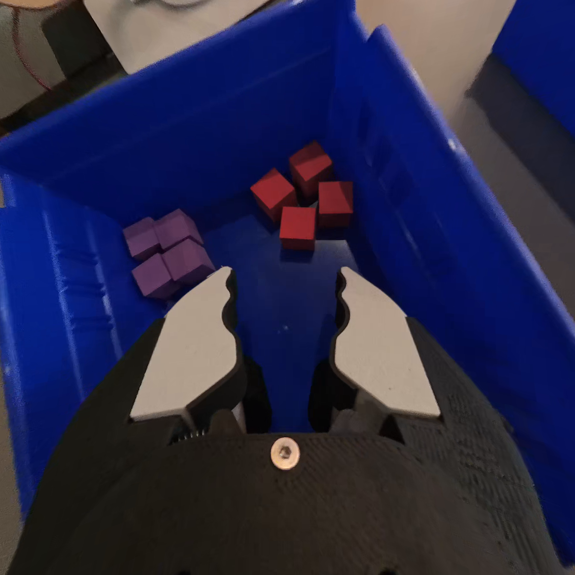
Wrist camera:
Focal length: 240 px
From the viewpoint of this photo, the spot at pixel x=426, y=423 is 2.3 inches away.
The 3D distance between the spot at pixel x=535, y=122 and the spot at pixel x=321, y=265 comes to 8.2 inches.
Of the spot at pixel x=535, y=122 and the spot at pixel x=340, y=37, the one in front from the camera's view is the spot at pixel x=340, y=37.
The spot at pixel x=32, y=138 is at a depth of 5.0 inches.
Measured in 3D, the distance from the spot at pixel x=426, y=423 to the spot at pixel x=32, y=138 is 8.4 inches.
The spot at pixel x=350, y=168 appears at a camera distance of 7.0 inches.
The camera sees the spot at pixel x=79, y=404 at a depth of 4.8 inches.
